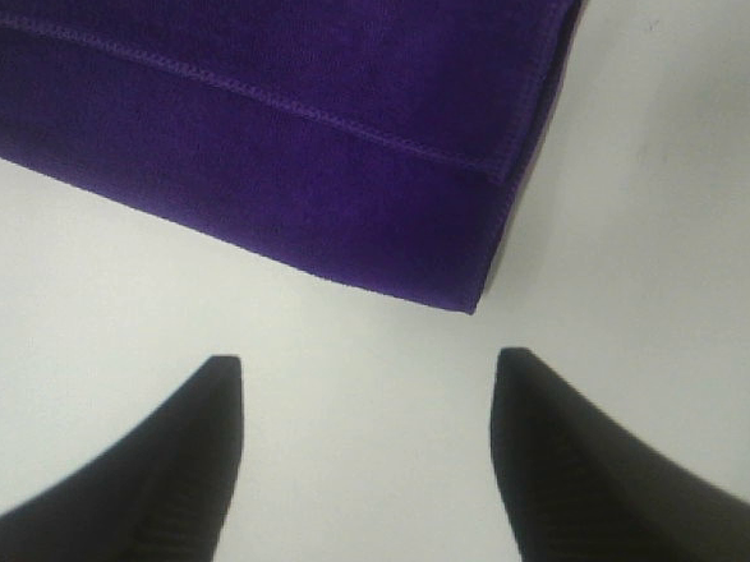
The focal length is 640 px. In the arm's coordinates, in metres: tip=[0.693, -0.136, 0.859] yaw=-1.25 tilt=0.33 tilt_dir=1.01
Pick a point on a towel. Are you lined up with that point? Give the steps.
Towel: pixel (327, 109)
Going straight down, the gripper lands at: (419, 292)
Gap right in the picture ≈ -0.032 m
Gap up in the picture ≈ 0.062 m
Picture right, in the arm's axes = (cos(yaw), sin(yaw)) = (cos(-1.25), sin(-1.25)) = (0.315, -0.949)
Picture up, in the arm's axes = (-sin(yaw), cos(yaw)) = (0.949, 0.315)
Move = gap right · picture right + gap up · picture up = -0.032 · (0.315, -0.949) + 0.062 · (0.949, 0.315) = (0.049, 0.050) m
New position = tip + move = (0.693, -0.136) + (0.049, 0.050) = (0.742, -0.086) m
Length of the move = √(0.049² + 0.050²) = 0.070 m
Lined up (within 0.02 m)? 0.070 ≥ 0.02, so no
